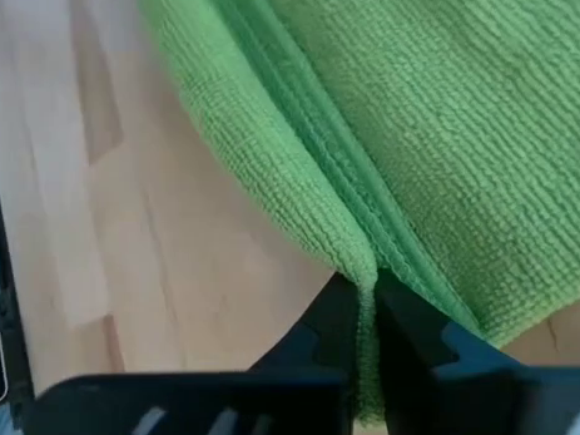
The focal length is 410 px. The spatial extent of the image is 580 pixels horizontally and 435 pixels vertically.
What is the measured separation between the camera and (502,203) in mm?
94

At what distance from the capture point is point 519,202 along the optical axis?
0.302 ft

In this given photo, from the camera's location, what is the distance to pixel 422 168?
0.345 feet

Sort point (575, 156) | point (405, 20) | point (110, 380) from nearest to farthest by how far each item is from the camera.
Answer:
point (110, 380) → point (575, 156) → point (405, 20)

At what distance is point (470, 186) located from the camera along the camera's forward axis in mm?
98

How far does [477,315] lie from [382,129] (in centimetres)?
5.5

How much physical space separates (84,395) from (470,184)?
91mm

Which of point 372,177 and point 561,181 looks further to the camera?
point 372,177

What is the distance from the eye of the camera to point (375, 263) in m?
0.102

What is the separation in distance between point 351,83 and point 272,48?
3.0 centimetres

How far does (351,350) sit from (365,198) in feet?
0.179

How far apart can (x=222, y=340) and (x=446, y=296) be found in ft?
0.283

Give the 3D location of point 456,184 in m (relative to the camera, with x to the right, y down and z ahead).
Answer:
(0.042, -0.008, 0.100)

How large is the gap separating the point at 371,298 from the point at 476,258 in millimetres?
30

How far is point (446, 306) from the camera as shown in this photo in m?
0.098

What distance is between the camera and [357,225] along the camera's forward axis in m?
0.107

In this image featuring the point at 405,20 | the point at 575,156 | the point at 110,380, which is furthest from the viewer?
the point at 405,20

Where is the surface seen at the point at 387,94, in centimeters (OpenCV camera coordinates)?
(2.7, -3.4, 11.1)

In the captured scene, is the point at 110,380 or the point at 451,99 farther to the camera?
the point at 451,99

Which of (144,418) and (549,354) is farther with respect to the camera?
(549,354)

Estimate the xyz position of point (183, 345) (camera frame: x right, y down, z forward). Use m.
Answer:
(-0.042, 0.050, 0.163)

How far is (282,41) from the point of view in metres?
0.128

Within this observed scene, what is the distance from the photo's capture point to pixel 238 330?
0.146 metres
